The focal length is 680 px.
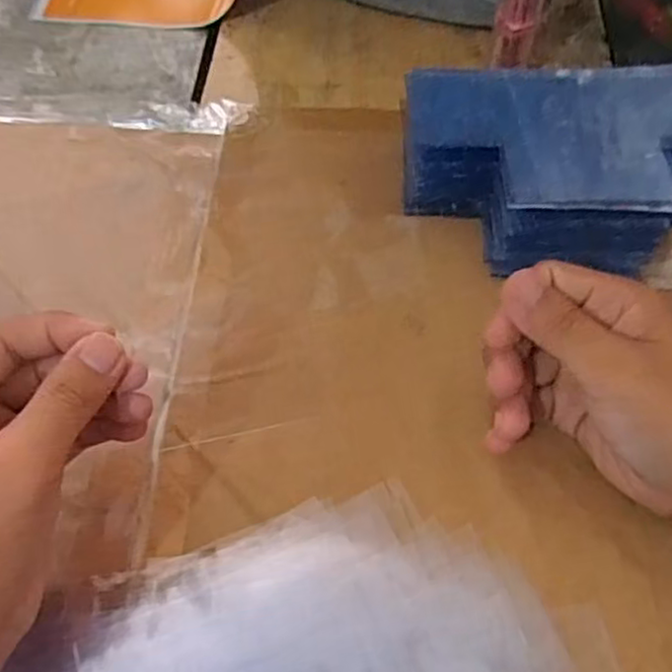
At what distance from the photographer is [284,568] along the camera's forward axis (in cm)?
29.1

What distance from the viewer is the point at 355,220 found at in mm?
413

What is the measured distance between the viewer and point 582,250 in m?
0.37

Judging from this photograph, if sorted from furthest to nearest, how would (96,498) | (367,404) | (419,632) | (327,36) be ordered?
1. (327,36)
2. (367,404)
3. (96,498)
4. (419,632)

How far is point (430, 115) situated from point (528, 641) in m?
0.27

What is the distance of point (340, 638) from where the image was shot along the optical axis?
275 mm

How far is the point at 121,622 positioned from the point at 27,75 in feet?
1.33

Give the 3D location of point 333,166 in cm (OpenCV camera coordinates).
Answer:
(-0.2, -10.7, 44.2)

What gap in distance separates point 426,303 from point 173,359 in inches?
5.51

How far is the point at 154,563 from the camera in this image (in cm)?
29.4

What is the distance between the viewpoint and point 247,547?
29.8cm

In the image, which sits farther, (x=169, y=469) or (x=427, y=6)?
(x=427, y=6)

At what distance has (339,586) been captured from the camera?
0.29 m

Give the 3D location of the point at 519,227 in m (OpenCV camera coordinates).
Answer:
(0.098, -0.057, 0.369)

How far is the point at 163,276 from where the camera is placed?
38.6cm

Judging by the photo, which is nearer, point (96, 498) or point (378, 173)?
point (96, 498)

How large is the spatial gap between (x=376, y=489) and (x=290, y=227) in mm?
171

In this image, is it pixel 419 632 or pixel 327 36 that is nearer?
pixel 419 632

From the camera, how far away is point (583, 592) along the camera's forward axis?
0.29 m

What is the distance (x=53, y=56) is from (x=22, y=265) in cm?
20.9

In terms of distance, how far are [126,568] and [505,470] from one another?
0.595ft

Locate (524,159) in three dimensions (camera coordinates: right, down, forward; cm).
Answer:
(9.7, -9.0, 35.9)

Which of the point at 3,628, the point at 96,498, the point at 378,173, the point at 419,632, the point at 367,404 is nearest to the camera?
the point at 3,628
